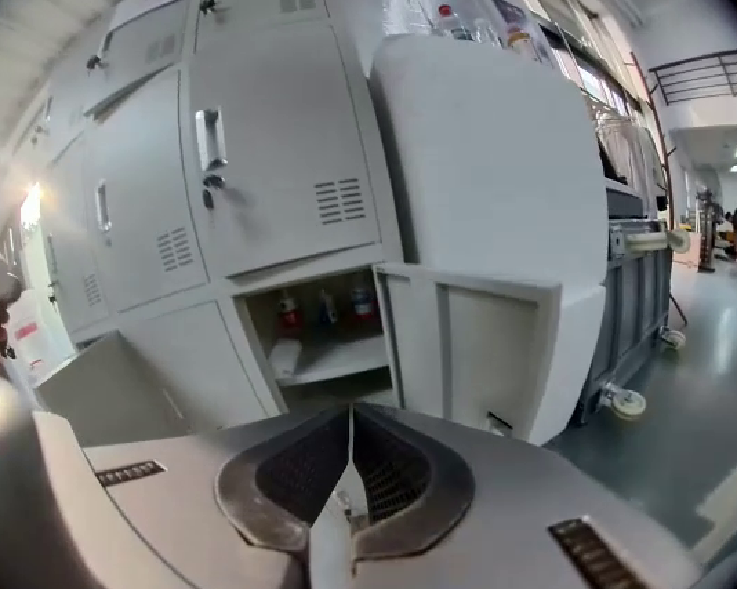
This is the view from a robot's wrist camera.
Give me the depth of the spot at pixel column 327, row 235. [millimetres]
About 298 mm.
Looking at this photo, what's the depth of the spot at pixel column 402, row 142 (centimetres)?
About 27.6 cm.
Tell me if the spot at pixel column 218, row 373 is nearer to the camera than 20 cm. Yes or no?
No.
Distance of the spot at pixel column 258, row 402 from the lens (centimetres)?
About 35.4 cm.
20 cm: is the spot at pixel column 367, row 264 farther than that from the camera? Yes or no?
Yes.
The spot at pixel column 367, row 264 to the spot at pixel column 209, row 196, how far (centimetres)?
About 24.9 cm.
